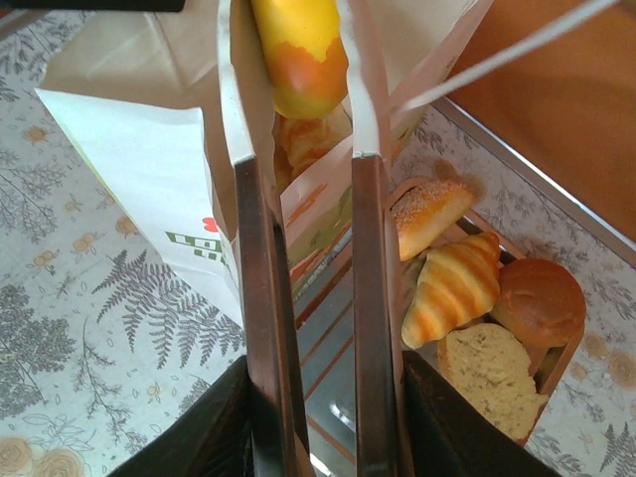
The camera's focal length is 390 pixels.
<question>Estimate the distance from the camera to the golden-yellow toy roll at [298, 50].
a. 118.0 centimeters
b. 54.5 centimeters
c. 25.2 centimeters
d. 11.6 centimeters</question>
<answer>d.</answer>
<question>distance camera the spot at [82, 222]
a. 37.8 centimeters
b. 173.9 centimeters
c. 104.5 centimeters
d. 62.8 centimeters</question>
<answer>a.</answer>
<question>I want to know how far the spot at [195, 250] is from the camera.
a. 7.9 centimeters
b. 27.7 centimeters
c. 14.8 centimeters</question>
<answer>b.</answer>
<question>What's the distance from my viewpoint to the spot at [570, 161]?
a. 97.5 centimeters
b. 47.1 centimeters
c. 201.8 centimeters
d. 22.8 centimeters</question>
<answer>b.</answer>
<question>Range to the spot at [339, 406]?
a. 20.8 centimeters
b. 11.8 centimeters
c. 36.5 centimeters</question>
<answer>c.</answer>
